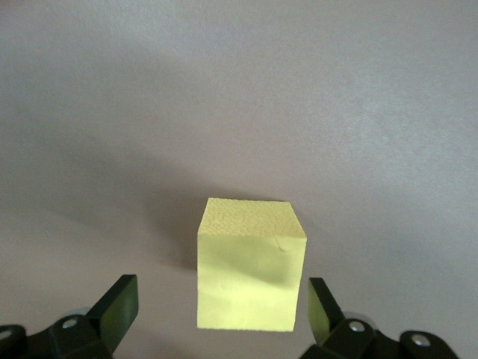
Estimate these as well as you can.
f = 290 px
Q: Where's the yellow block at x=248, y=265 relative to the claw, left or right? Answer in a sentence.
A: Aligning the TCP with the yellow block at x=248, y=265 requires a shift to the right.
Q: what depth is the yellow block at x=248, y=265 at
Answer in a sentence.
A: The depth of the yellow block at x=248, y=265 is 157 mm.
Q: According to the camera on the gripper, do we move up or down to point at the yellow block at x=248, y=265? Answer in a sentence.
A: As shown by the wrist cam, the gripper reaches the yellow block at x=248, y=265 in aim by moving up.
